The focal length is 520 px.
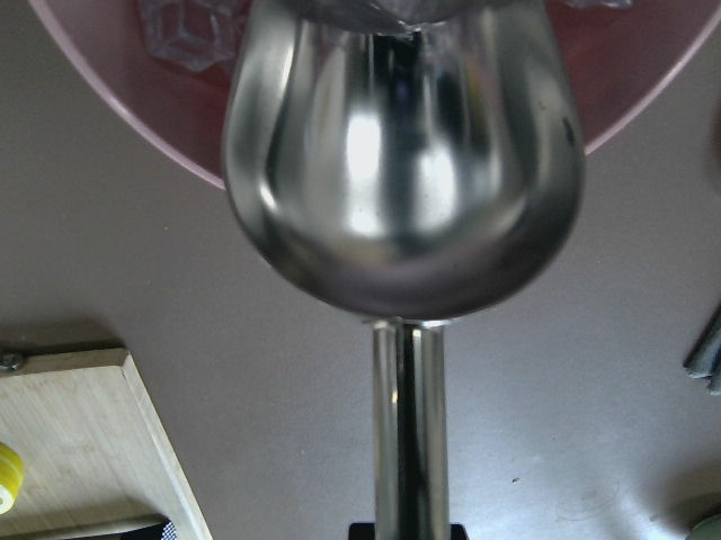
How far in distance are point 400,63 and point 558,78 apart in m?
0.045

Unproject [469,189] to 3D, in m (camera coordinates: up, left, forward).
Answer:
(0.017, -0.024, 0.115)

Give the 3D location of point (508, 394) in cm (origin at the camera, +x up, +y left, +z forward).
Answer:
(-9.4, -10.9, 38.7)

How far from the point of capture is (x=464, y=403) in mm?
388

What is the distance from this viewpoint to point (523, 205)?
118 mm

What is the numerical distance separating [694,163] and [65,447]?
424 millimetres

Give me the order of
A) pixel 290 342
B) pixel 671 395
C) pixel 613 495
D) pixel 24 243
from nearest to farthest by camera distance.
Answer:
pixel 24 243, pixel 290 342, pixel 671 395, pixel 613 495

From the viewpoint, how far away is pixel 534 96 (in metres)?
0.122

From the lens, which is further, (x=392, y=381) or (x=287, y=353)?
(x=287, y=353)

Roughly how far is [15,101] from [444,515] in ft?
0.814

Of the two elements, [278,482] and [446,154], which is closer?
[446,154]

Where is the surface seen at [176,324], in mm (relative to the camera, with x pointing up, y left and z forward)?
(-34, 112, 316)

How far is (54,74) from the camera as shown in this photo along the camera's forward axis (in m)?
0.227

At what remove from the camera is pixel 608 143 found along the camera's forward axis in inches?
10.84

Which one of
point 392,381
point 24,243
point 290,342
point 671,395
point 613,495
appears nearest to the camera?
point 392,381

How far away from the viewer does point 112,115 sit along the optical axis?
0.240 meters

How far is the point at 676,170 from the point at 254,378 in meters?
0.285

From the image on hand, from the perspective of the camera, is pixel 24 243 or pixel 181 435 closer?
pixel 24 243

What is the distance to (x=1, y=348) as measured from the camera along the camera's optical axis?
314 mm

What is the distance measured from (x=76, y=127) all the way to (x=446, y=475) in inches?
9.05

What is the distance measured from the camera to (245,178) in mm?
114

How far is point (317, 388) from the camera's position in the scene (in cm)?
36.2

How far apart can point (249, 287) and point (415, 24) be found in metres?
0.219
